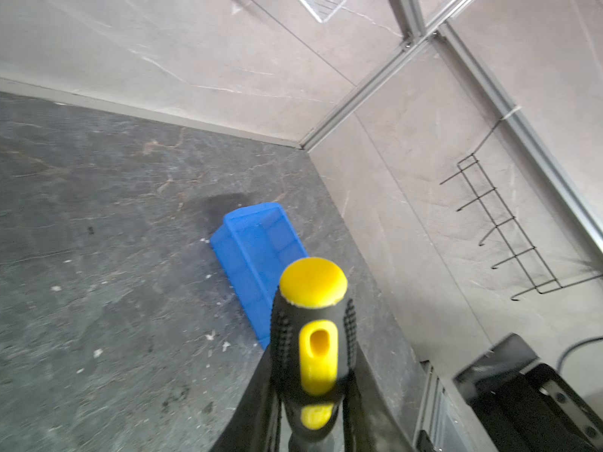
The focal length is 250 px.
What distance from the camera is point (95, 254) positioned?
0.291 m

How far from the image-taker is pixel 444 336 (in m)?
0.713

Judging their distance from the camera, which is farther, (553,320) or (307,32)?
(553,320)

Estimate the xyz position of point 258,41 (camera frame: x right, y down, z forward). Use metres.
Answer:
(-0.075, -0.308, 0.444)

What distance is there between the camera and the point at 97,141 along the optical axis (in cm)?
35.1

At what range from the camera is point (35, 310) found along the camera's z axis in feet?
0.789

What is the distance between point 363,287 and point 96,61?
65.1 centimetres

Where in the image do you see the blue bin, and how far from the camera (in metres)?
(262, 242), 0.474 metres

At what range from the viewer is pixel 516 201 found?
0.596 m

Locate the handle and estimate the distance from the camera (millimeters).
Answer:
[314,332], 62 millimeters

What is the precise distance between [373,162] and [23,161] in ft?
2.318

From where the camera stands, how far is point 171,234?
0.362 m

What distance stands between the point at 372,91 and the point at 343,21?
0.257m

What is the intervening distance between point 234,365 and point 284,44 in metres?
0.518

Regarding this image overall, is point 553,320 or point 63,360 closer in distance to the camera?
point 63,360

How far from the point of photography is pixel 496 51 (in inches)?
22.61

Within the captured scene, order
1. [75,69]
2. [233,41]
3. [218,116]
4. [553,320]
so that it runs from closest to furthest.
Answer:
1. [75,69]
2. [233,41]
3. [218,116]
4. [553,320]

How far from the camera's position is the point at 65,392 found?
23.1cm

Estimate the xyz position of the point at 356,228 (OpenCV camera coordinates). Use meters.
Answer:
(0.178, 0.007, 0.799)
